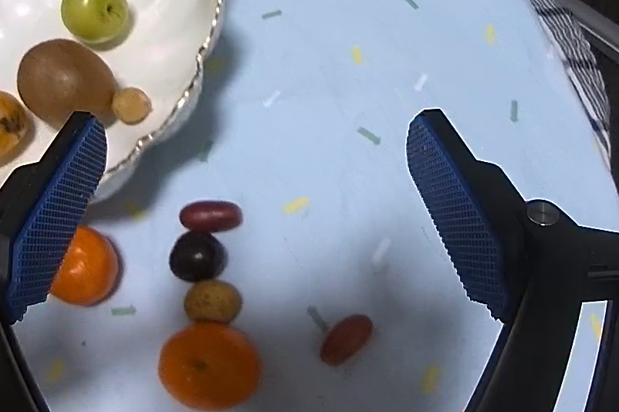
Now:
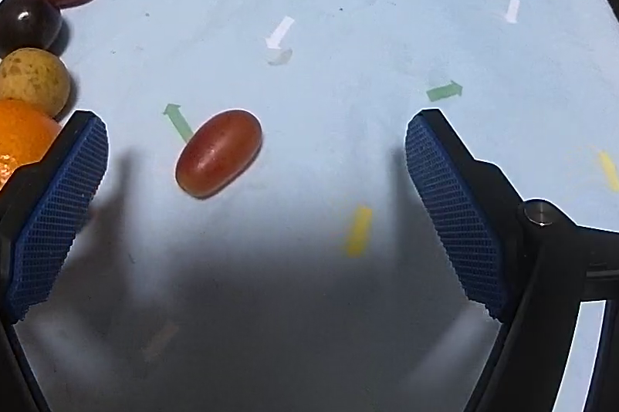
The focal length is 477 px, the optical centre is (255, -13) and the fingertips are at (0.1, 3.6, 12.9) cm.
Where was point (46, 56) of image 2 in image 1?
[224, 288]
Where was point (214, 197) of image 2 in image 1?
[343, 364]
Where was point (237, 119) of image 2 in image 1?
[358, 319]
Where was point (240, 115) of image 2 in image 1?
[359, 317]
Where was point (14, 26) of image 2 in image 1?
[192, 262]
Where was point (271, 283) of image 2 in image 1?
[379, 410]
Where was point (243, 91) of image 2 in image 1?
[358, 295]
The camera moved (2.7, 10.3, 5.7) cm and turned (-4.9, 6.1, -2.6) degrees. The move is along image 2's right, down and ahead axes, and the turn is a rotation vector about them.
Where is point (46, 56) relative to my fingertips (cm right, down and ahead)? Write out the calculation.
Same point in image 1: (224, 288)
Lens distortion: too large to triangulate
Depth by eye: about 14.6 cm
Right of the camera: about -6.9 cm
Down from the camera: about 2.3 cm
Offset = (right, down, depth) - fingertips = (-6.9, 2.3, 14.6) - (0.1, 3.6, 12.9) = (-7.0, -1.3, 1.7) cm
Between the fingers? no
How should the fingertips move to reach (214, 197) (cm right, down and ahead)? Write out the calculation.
Same point in image 1: (343, 364)
Lens distortion: too large to triangulate
Depth by eye: about 13.2 cm
Right of the camera: about -1.2 cm
Down from the camera: about 6.2 cm
Offset = (right, down, depth) - fingertips = (-1.2, 6.2, 13.2) - (0.1, 3.6, 12.9) = (-1.3, 2.6, 0.3) cm
Between the fingers? no
